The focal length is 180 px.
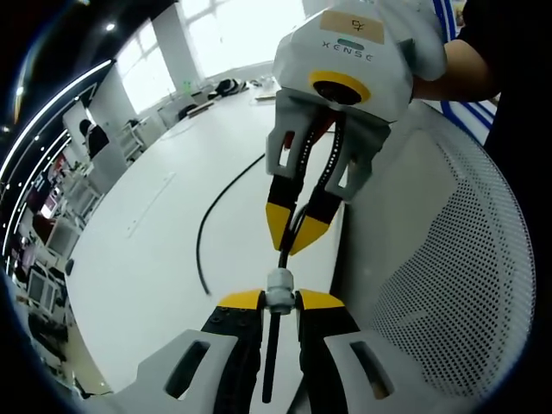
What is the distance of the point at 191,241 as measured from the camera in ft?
1.200

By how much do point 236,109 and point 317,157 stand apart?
2.382 feet

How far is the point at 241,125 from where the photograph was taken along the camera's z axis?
2.372ft

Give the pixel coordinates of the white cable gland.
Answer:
(278,287)

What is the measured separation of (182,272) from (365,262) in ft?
1.124

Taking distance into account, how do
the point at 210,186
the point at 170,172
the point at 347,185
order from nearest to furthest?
the point at 347,185, the point at 210,186, the point at 170,172

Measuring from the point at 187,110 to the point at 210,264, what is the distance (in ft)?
4.826

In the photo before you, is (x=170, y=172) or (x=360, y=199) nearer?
(x=360, y=199)

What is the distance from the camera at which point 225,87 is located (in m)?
1.195

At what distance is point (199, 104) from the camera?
1.509 metres

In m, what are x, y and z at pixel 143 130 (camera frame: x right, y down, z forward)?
(-2.338, -1.338, 2.302)

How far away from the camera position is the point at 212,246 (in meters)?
0.346

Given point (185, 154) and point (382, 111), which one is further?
point (185, 154)

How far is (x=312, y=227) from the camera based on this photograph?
13.7 cm

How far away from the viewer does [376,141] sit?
0.102 meters

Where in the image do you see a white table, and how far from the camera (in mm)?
(147, 249), 374 mm

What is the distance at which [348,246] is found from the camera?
29.9 cm

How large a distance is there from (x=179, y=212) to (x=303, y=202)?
1.052 ft

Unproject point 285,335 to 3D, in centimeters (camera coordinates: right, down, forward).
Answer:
(1.0, 18.5, 21.6)
